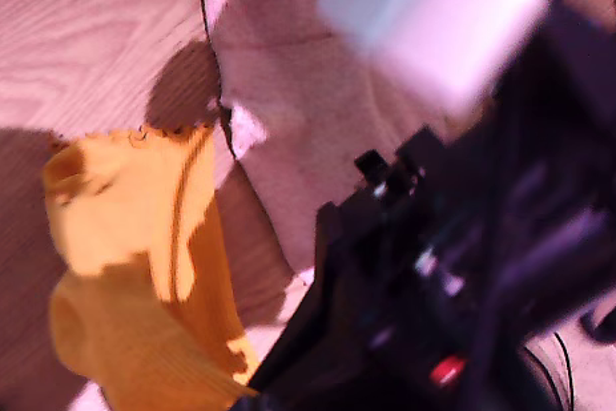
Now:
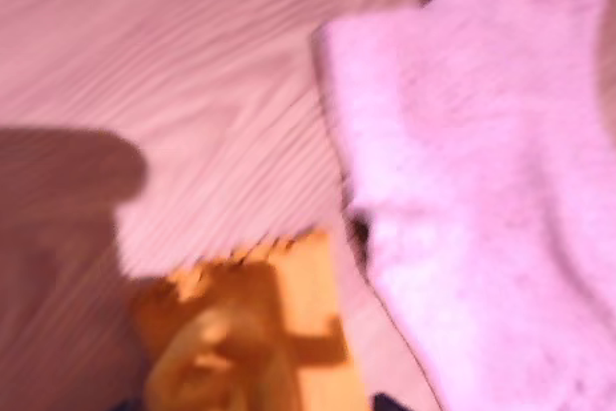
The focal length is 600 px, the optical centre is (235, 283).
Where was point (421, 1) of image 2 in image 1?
out of view
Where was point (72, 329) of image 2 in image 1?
[3, 179]
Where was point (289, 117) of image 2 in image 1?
[176, 33]
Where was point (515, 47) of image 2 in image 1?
out of view
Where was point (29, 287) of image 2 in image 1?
out of view
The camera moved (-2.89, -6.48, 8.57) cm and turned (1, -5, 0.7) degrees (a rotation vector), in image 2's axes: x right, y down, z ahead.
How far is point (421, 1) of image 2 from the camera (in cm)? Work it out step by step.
Match in image 1: out of view, so can't triangulate
Depth ≈ 29.1 cm
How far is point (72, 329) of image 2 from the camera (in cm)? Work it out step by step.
Match in image 1: (3, 179)
Lens distortion: small
Without the rotation = (3, 179) rotated by (-1, 5, -0.7) degrees = (61, 195)
Disparity in y = 195 − 329 = -134 px
Pixels from centre = 195 − 283 = -88 px
Depth = (focal length × move down − pixels from centre × move ahead) / disparity = (600 × (-6.48) − (-88) × 8.57) / (-134) = (-3888 − (-754.16)) / (-134) = -3133.84 / (-134) = 23.4 cm
